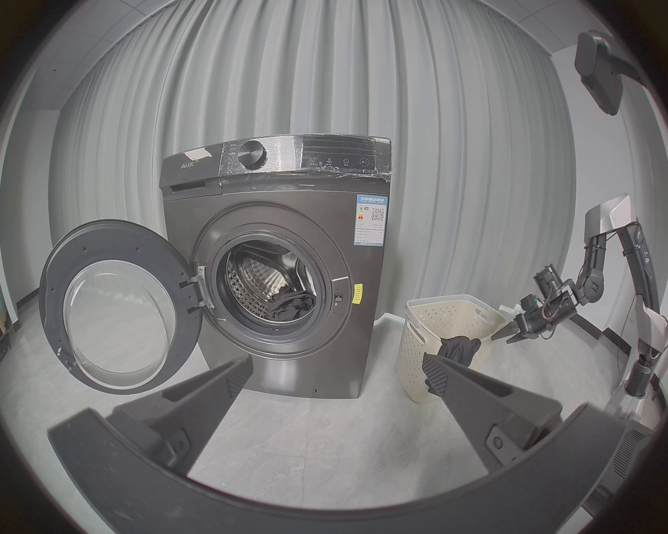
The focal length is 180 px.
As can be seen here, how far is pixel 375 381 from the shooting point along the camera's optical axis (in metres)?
0.688

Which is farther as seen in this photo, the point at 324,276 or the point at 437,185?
the point at 437,185

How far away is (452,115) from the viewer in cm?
69.5

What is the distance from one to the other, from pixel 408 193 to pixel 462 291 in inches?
28.95

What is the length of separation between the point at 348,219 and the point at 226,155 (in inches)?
12.42

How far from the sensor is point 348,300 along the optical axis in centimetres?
45.1

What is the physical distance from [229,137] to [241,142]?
0.654 metres

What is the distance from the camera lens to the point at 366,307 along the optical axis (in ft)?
1.482

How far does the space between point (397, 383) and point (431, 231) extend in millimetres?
808

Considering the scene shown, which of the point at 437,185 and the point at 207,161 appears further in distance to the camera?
the point at 437,185

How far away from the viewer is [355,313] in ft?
1.502

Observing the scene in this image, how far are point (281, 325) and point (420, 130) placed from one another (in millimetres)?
1129

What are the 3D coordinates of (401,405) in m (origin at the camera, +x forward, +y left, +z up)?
(0.571, -0.265, -0.544)

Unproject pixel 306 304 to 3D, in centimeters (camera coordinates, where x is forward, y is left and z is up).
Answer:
(62.8, 9.7, -13.7)

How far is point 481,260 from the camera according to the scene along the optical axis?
1015 mm

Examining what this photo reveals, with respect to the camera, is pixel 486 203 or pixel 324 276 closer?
pixel 324 276

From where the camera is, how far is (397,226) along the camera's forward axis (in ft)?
3.143

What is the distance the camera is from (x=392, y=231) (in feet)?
3.061

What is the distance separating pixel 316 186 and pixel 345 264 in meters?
0.186

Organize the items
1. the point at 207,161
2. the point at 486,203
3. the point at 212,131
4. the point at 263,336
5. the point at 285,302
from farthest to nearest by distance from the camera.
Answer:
the point at 486,203 > the point at 212,131 > the point at 285,302 > the point at 263,336 > the point at 207,161

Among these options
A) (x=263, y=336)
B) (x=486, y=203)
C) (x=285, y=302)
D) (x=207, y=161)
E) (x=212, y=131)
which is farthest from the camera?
(x=486, y=203)

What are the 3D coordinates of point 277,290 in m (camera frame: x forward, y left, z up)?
(0.727, 0.233, -0.102)

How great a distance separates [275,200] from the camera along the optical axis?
36.7 cm
